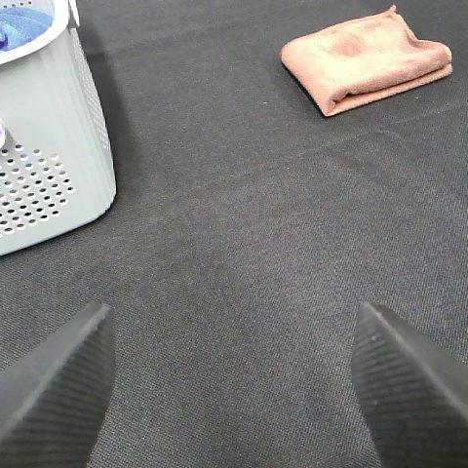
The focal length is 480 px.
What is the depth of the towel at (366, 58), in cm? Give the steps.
Real size ~ 15.8 cm
Edge pixels: (300, 81), (424, 39)
Size in the image = sqrt((424 - 300)**2 + (81 - 39)**2) = 131 px
Distance from the camera = focal length * real size / size in the image = 480 * 15.8 / 131 = 57.9 cm
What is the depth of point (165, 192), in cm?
48.7
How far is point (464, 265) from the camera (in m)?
0.41
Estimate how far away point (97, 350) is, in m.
0.11
